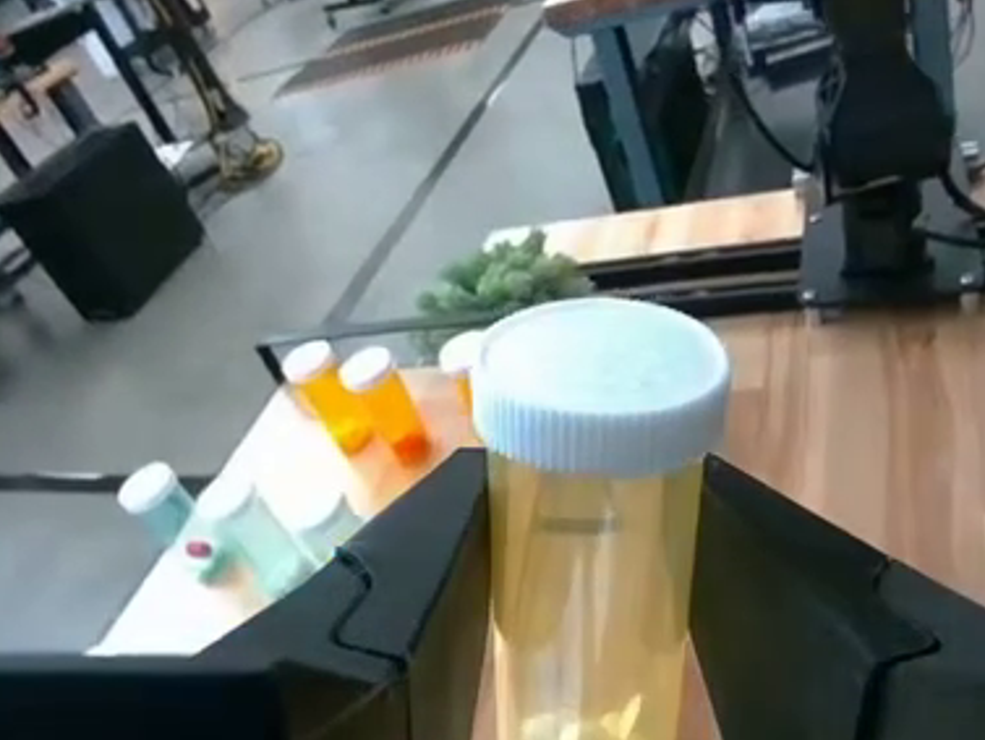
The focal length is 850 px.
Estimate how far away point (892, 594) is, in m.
0.069
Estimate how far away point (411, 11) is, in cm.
517.9
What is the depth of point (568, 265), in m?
0.603
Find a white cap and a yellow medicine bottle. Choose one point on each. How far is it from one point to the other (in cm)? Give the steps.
White cap: pixel (599, 377), depth ≈ 8.7 cm
Yellow medicine bottle: pixel (309, 364), depth ≈ 43.9 cm
Offset in the image plane ≈ 11.8 cm
Depth offset = 43.9 - 8.7 = 35.2 cm
Straight-line distance = √(offset in the image plane² + depth offset²) = √(11.8² + 35.2²) = 37.1 cm
